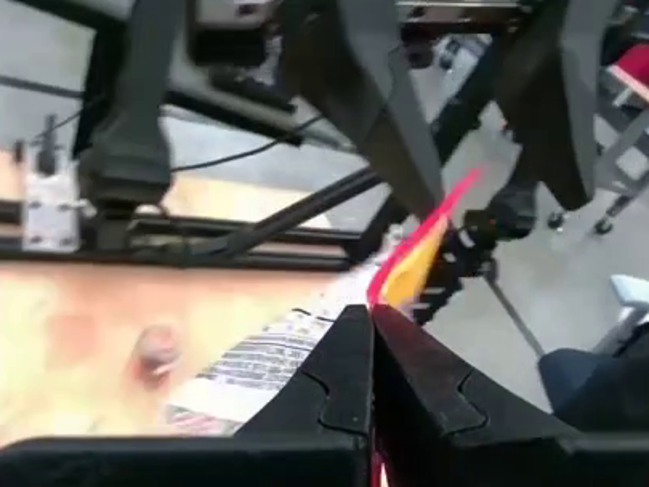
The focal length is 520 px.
<question>Does the camera see the point at (552,391) at a greater distance than the point at (495,330)?</question>
<answer>Nope</answer>
<question>distance from camera to the point at (18,127)? Round it. Answer in a sentence.</question>
<answer>Relative to the camera, the point at (18,127) sits at a depth of 1.9 metres.</answer>
<question>Distance from camera to the point at (508,358) minus distance to the point at (66,202): what is it? Round it. Answer in a sentence.</question>
<answer>The depth gap between the point at (66,202) and the farther point at (508,358) is 1.7 metres.</answer>
<question>camera to the point at (361,234) distance pls
Round it. Answer in a sentence.</question>
<answer>Looking through the camera, the point at (361,234) is about 0.8 metres away.</answer>
<question>If I drew a straight line from the point at (495,330) to the point at (552,391), how long would it be? Round it. Answer in a sentence.</question>
<answer>A string stretched from the point at (495,330) to the point at (552,391) would measure 1.1 metres.</answer>
